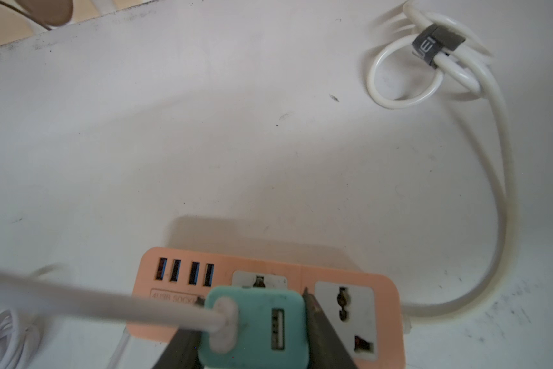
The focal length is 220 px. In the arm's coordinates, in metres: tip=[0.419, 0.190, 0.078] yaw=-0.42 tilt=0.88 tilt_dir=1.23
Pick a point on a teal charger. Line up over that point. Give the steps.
Teal charger: at (271, 349)
Spot straight below the gripper: (251, 311)
Offset right in the picture ≈ 0.009 m
Offset up in the picture ≈ -0.009 m
Picture right, in the arm's axes = (cos(yaw), sin(yaw)) = (cos(-0.42), sin(-0.42)) = (0.913, -0.408)
Picture up, in the arm's axes = (-sin(yaw), cos(yaw)) = (0.408, 0.913)
Move = offset right × picture right + offset up × picture up = 0.009 × (0.913, -0.408) + (-0.009) × (0.408, 0.913) = (0.005, -0.012) m
Target = tip + move = (0.419, 0.190) + (0.005, -0.012) = (0.424, 0.178) m
Length of the move = √(0.005² + (-0.012)²) = 0.013 m
Lined up before moving (within 0.02 m)? 0.013 < 0.02, so yes
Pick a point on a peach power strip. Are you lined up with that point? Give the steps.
Peach power strip: at (357, 298)
Spot straight below the gripper: (251, 311)
Offset right in the picture ≈ 0.059 m
Offset up in the picture ≈ 0.005 m
Picture right, in the arm's axes = (cos(yaw), sin(yaw)) = (cos(-0.42), sin(-0.42)) = (0.913, -0.408)
Picture up, in the arm's axes = (-sin(yaw), cos(yaw)) = (0.408, 0.913)
Move = offset right × picture right + offset up × picture up = 0.059 × (0.913, -0.408) + 0.005 × (0.408, 0.913) = (0.056, -0.020) m
Target = tip + move = (0.419, 0.190) + (0.056, -0.020) = (0.475, 0.170) m
Length of the move = √(0.056² + (-0.020)²) = 0.059 m
Lined up (within 0.02 m)? 0.059 ≥ 0.02, so no
